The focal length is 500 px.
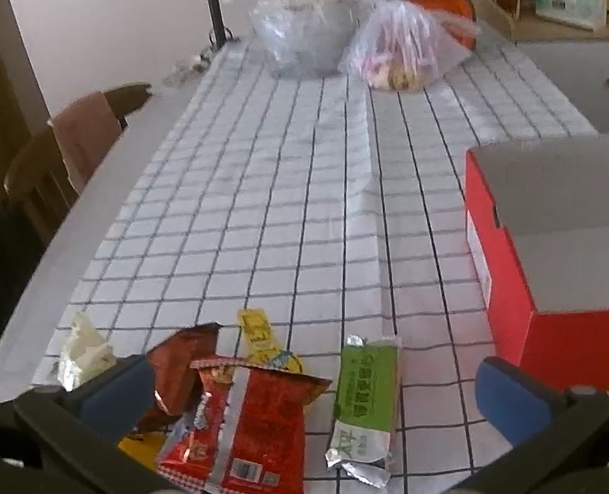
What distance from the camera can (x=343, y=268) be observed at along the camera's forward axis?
489 mm

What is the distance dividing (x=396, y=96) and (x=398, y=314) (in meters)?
0.482

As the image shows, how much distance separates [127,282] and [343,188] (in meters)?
0.277

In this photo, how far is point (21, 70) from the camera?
2.393 meters

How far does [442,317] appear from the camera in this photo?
41.7cm

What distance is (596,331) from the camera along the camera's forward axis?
27.1cm

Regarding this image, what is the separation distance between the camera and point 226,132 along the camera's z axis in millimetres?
787

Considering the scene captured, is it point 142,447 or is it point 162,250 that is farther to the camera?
point 162,250

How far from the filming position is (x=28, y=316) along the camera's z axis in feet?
1.679

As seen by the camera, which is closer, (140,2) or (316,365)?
(316,365)

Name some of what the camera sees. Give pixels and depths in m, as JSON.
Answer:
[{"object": "brown foil pouch", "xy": [178, 367], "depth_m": 0.345}, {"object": "red packet", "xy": [248, 431], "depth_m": 0.313}, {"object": "cluttered cabinet", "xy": [594, 51], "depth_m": 0.900}, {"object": "cream wrapper", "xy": [81, 357], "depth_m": 0.382}, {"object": "green bar", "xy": [368, 401], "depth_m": 0.344}]

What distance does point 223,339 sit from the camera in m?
0.442

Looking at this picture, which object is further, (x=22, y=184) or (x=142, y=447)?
(x=22, y=184)

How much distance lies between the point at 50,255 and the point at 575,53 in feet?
3.510

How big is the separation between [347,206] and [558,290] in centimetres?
25.3

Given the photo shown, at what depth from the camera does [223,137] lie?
770 mm

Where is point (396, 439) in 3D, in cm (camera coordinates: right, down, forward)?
(6.5, 13.9, 33.5)

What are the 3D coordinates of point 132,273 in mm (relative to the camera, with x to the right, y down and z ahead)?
(-195, 30, 538)
